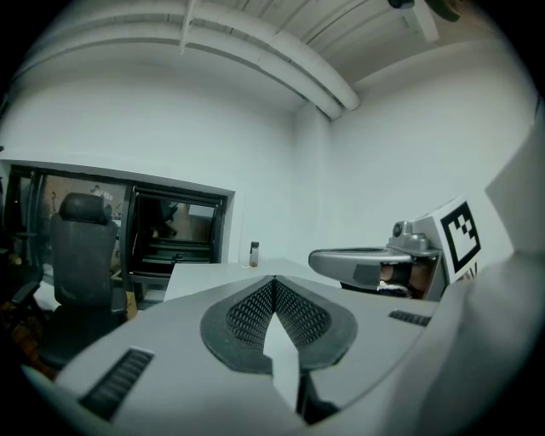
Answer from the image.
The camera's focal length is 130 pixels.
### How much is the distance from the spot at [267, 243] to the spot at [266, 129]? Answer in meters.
1.223 m.

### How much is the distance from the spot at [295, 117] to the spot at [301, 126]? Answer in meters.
0.280 m.

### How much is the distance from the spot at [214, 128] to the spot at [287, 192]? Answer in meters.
0.964 m.

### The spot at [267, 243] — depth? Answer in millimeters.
1230 mm.

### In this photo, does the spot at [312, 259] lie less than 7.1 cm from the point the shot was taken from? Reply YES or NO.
NO.

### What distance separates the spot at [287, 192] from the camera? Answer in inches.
54.4 in.

